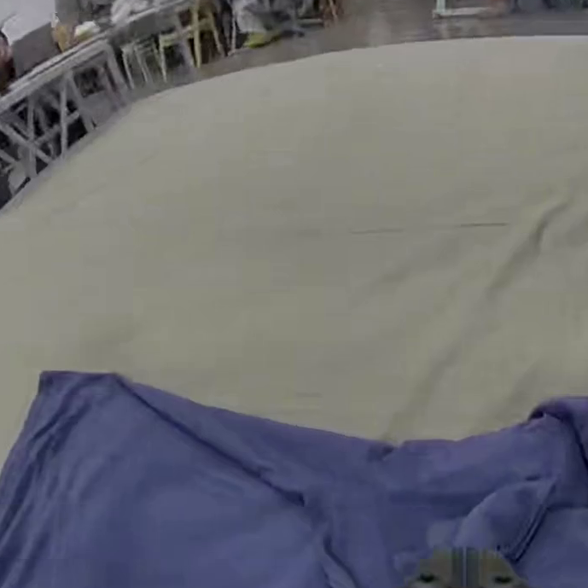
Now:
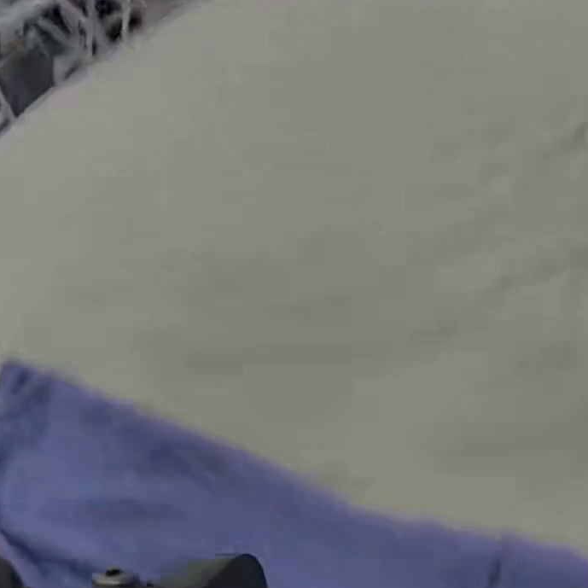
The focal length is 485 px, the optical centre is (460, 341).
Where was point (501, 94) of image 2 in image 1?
[442, 192]
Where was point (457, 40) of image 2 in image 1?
[391, 127]
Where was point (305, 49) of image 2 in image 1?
[230, 159]
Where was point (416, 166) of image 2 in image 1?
[347, 309]
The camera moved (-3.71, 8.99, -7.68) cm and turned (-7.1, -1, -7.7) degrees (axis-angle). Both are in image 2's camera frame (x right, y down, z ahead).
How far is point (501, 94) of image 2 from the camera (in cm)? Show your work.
Same point in image 1: (442, 192)
Lens distortion: too large to triangulate
Depth by eye: about 57.6 cm
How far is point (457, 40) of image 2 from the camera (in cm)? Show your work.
Same point in image 1: (391, 127)
Lens distortion: too large to triangulate
Depth by eye: about 70.6 cm
